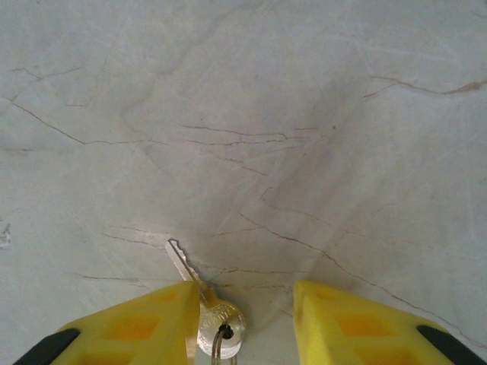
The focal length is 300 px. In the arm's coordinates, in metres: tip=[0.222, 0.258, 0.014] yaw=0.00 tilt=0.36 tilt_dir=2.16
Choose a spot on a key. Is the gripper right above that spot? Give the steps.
Key: at (185, 265)
Spot straight below the gripper: (247, 289)
Offset right in the picture ≈ -0.021 m
Offset up in the picture ≈ 0.007 m
Picture right, in the arm's axes = (cos(yaw), sin(yaw)) = (cos(0.00), sin(0.00)) = (1.000, 0.000)
Picture up, in the arm's axes = (-sin(yaw), cos(yaw)) = (0.000, 1.000)
Move = offset right × picture right + offset up × picture up = -0.021 × (1.000, 0.000) + 0.007 × (0.000, 1.000) = (-0.021, 0.007) m
Target = tip + move = (0.222, 0.258) + (-0.021, 0.007) = (0.201, 0.265) m
Length of the move = √((-0.021)² + 0.007²) = 0.022 m
Lined up (within 0.02 m)? 0.022 ≥ 0.02, so no
